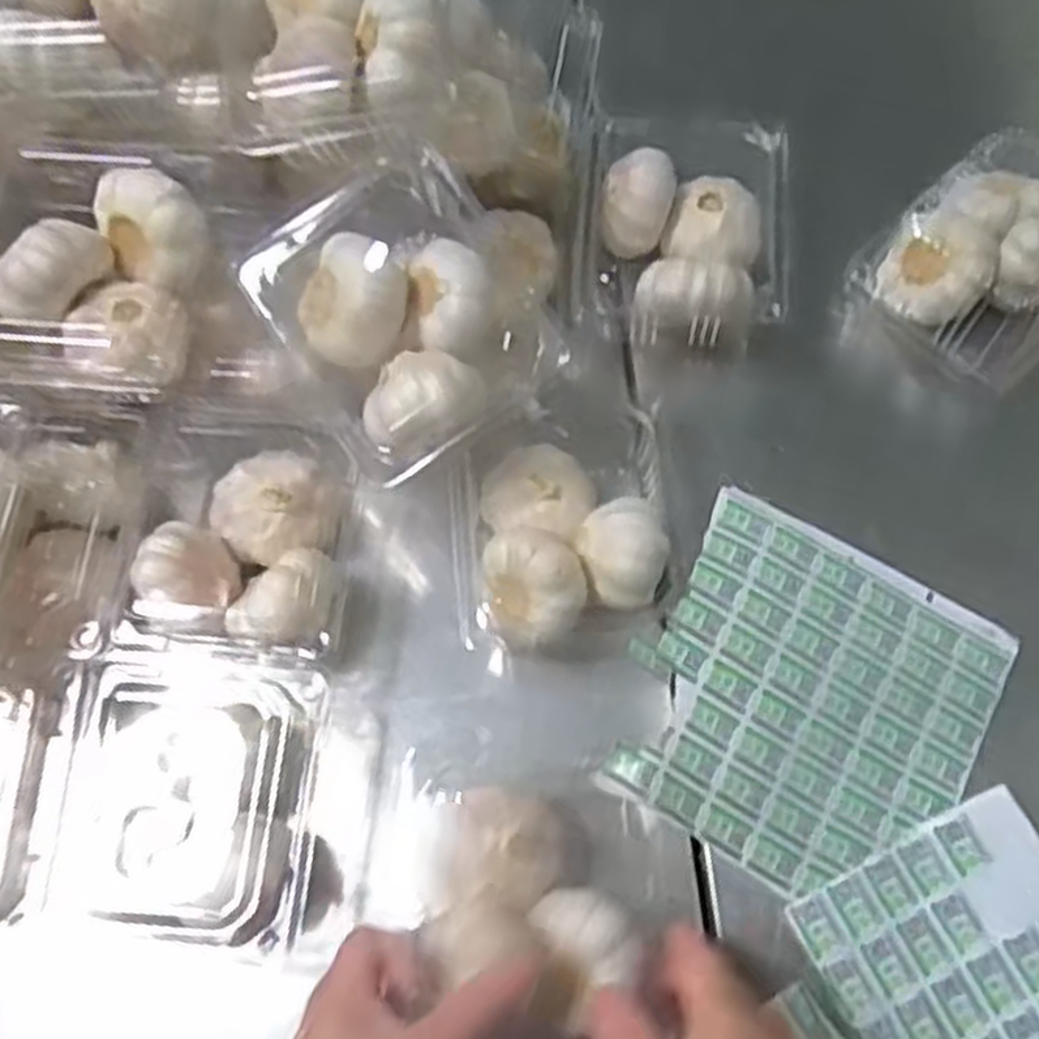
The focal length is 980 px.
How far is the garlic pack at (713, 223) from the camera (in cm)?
55.9
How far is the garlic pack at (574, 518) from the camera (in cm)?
51.5
